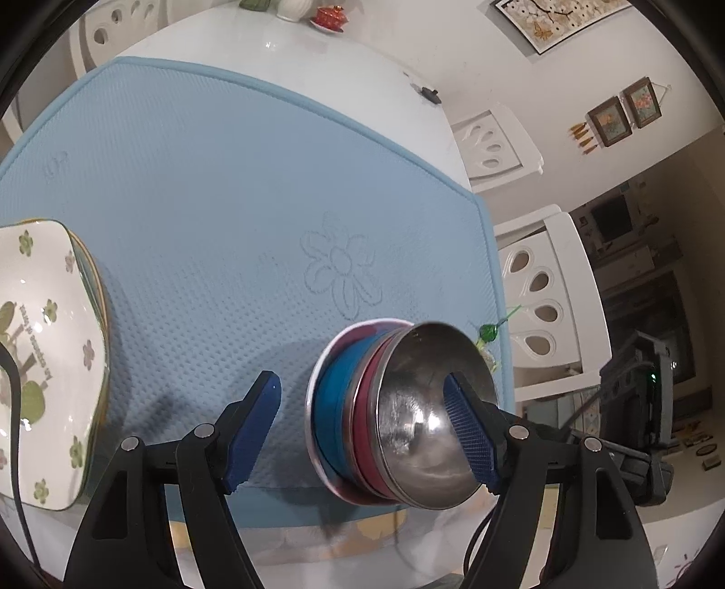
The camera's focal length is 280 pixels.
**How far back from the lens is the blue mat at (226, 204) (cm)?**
~19.6 centimetres.

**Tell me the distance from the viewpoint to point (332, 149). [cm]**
~28.3 centimetres.

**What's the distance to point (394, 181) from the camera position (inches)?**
~12.7 inches.

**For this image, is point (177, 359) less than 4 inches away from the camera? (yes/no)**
No.

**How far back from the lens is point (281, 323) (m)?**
~0.193 metres.

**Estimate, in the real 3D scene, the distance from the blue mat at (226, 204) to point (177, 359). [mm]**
~127 millimetres.

